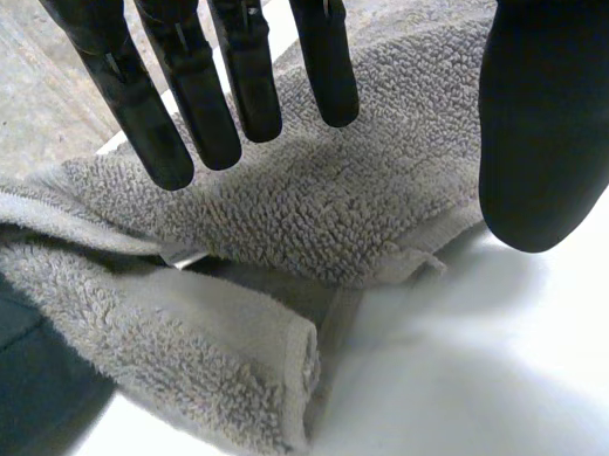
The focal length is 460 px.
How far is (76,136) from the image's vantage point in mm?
569

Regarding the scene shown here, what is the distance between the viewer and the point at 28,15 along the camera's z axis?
0.522 m

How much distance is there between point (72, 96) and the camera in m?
0.561

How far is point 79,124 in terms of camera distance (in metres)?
0.570

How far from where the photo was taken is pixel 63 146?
563 mm

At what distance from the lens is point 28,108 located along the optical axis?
0.534 meters

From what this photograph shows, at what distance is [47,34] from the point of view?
535 mm
